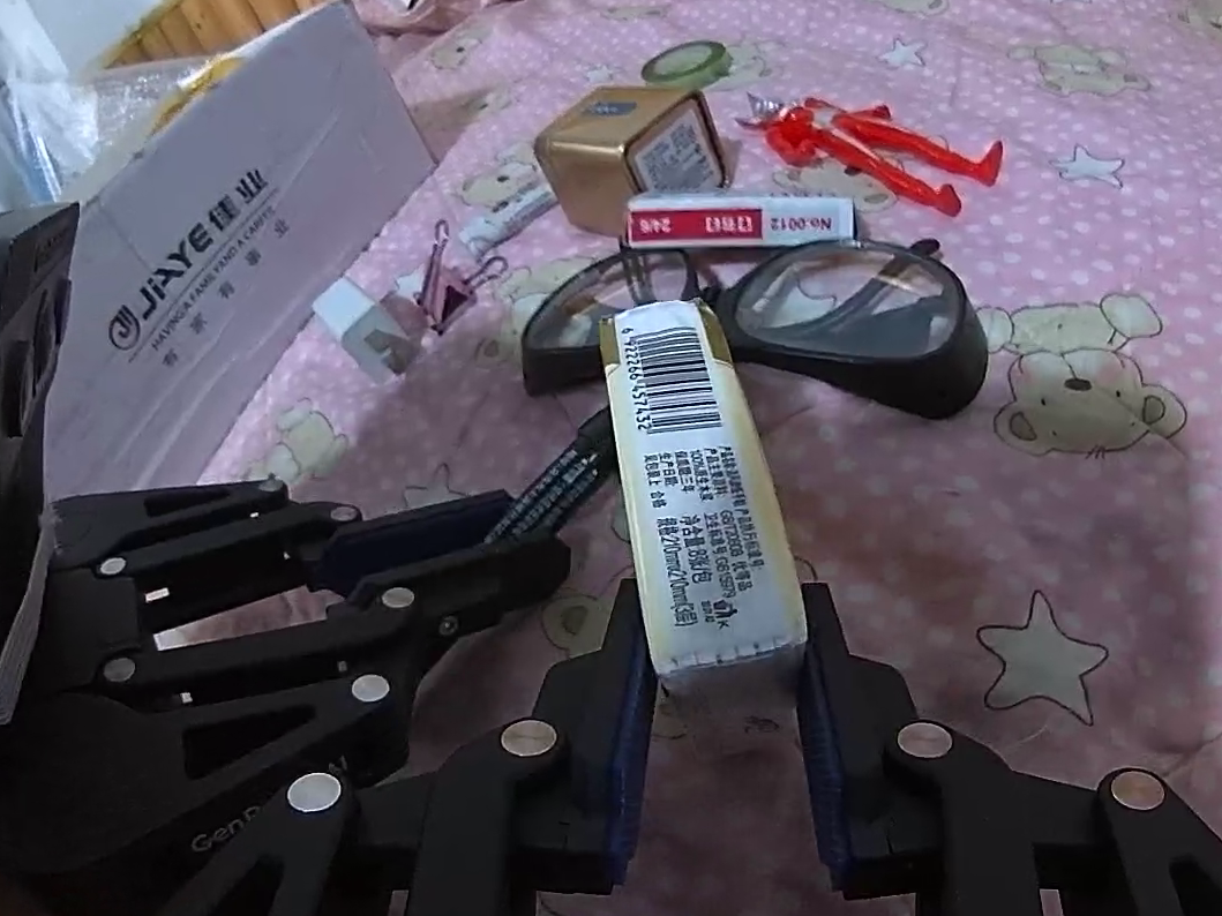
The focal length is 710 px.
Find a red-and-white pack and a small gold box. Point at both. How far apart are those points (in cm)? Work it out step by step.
Red-and-white pack: at (722, 218), depth ≈ 20.9 cm
Small gold box: at (626, 141), depth ≈ 22.9 cm
Gap across the image ≈ 4.8 cm
Depth gap = 22.9 − 20.9 = 2.0 cm
Straight-line distance = √(gap across the image² + depth gap²) = √(4.8² + 2.0²) = 5.2 cm
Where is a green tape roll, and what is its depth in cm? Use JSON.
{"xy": [697, 62], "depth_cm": 34.8}
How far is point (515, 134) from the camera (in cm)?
37.2
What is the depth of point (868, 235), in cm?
23.3
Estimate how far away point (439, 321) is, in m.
0.267
